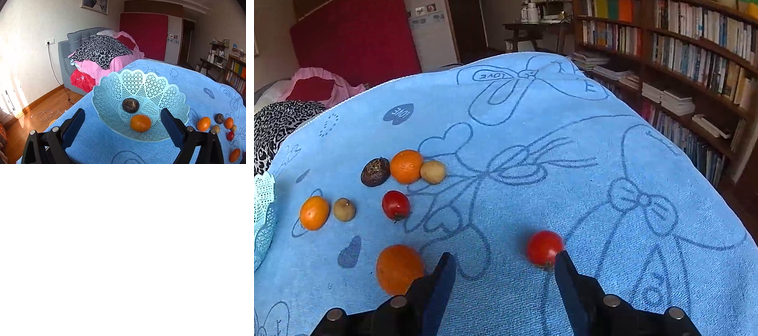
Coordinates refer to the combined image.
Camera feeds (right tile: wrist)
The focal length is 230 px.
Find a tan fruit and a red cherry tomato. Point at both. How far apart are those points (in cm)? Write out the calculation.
Tan fruit: at (433, 172), depth ~ 22.3 cm
Red cherry tomato: at (543, 248), depth ~ 14.9 cm
Gap in the image plane ~ 11.5 cm
Depth gap = 22.3 - 14.9 = 7.4 cm
Total distance = sqrt(gap in the image plane**2 + depth gap**2) = sqrt(11.5**2 + 7.4**2) = 13.7 cm
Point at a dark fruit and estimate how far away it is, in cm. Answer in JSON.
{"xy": [376, 172], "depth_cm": 23.8}
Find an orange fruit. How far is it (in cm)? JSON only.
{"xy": [398, 269], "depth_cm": 13.9}
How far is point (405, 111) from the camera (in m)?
0.37
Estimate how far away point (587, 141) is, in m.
0.25
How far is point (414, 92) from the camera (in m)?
0.42
